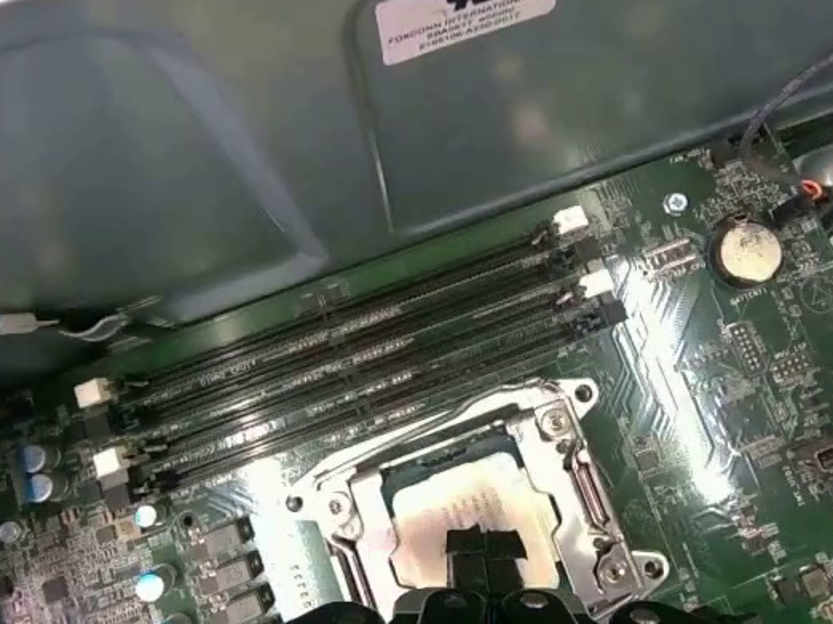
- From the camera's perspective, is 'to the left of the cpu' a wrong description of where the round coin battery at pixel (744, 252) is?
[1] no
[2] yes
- [2] yes
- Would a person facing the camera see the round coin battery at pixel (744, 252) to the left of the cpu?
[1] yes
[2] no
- [1] yes
